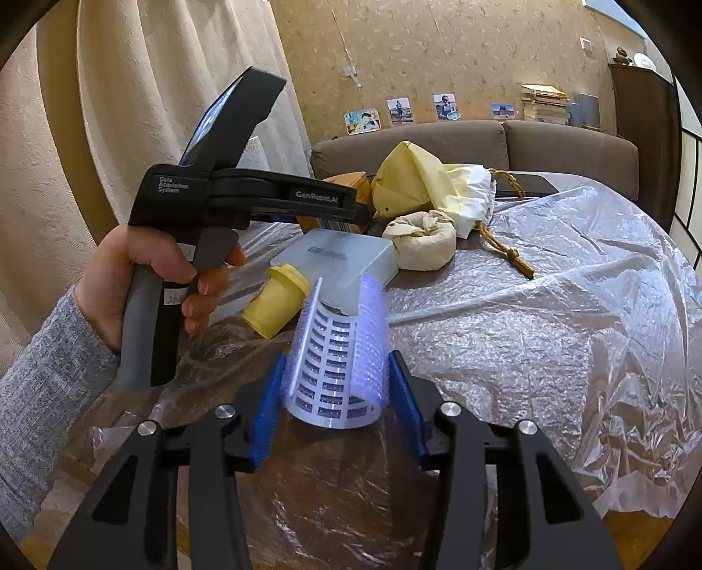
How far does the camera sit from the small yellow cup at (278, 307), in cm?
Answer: Roughly 16.2 cm.
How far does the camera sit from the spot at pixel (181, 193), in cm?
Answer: Roughly 10.6 cm.
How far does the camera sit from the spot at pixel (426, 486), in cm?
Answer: Roughly 8.0 cm.
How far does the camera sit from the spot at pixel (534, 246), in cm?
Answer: Roughly 16.4 cm.
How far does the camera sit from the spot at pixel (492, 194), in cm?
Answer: Roughly 21.6 cm.
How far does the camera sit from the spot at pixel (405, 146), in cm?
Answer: Roughly 19.7 cm.
